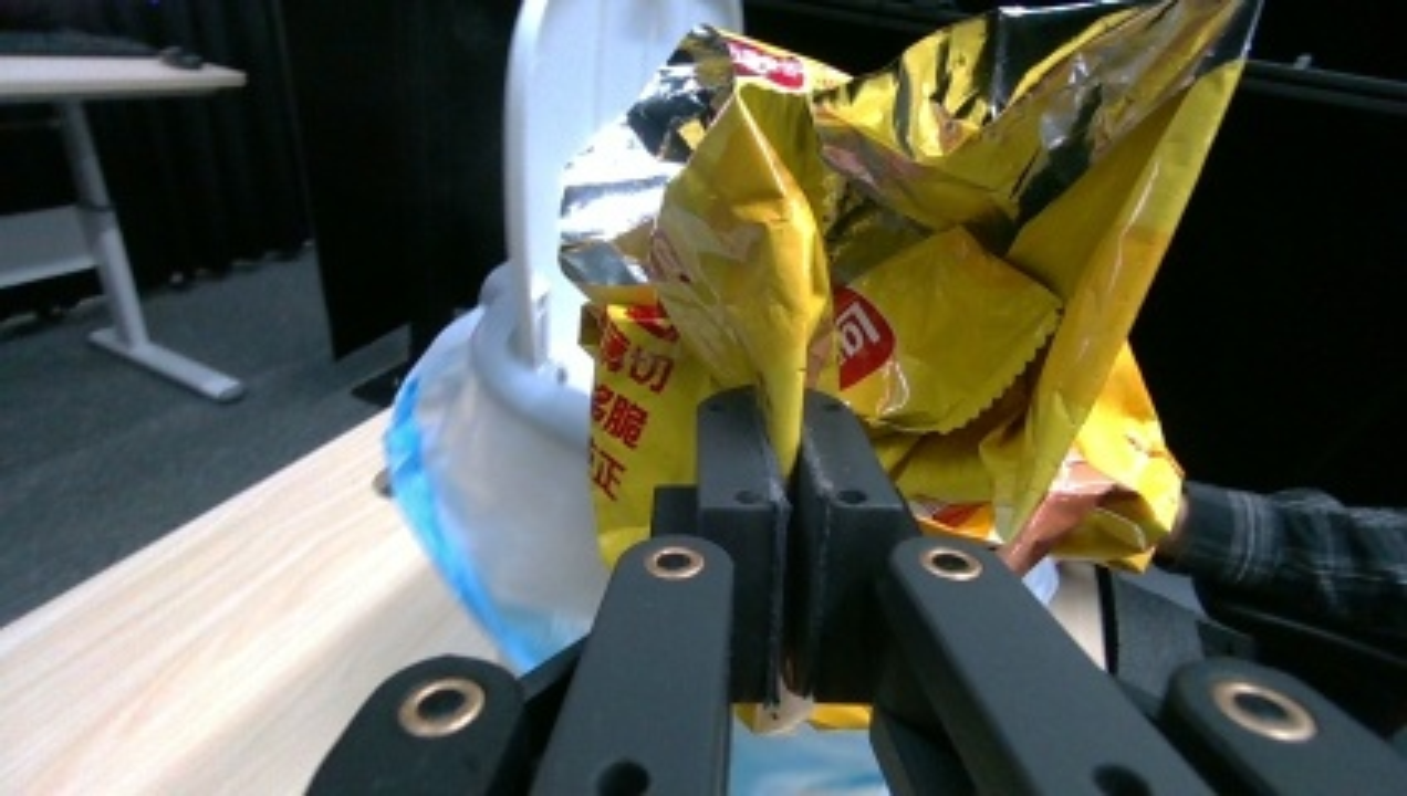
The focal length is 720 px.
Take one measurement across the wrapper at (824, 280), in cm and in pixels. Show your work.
Actual size: about 9.0 cm
Endpoints: (575, 279), (1149, 283)
Size in the image = sqrt((1149 - 575)^2 + (283 - 279)^2) = 574 px
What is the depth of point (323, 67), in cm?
134.9
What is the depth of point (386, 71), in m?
1.453
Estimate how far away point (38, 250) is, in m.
1.654
